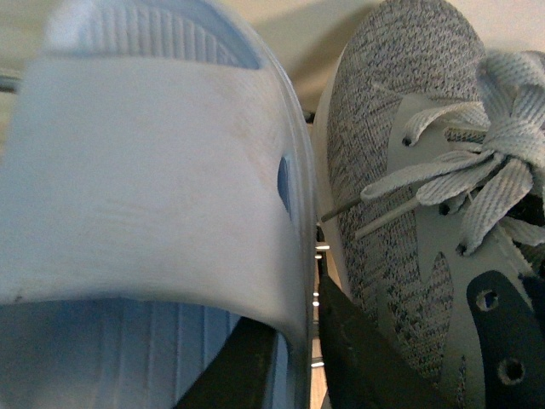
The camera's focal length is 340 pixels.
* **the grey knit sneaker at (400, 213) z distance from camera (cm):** 9.9
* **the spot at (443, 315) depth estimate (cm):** 8.3
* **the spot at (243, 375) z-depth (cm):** 6.1
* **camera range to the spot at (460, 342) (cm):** 7.9
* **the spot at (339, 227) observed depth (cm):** 12.3
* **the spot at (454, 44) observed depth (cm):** 14.0
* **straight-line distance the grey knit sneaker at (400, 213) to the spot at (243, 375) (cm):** 6.4
